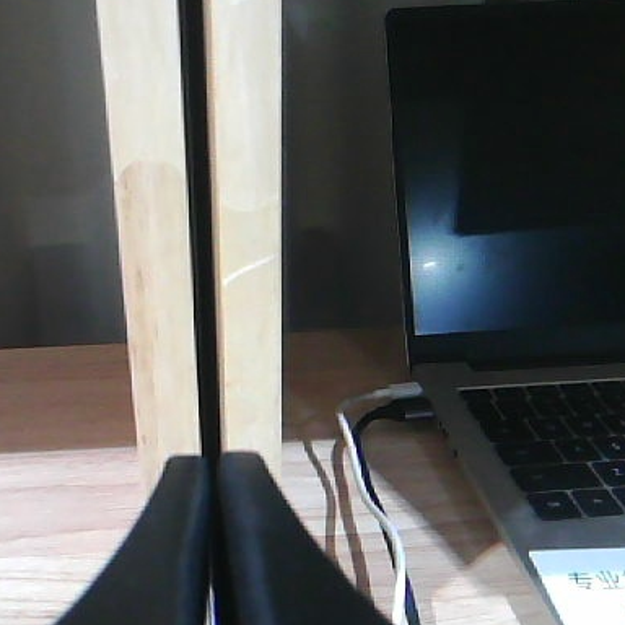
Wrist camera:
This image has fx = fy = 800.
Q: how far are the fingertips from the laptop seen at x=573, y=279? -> 405mm
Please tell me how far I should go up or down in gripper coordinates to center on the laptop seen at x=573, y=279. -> down by 86mm
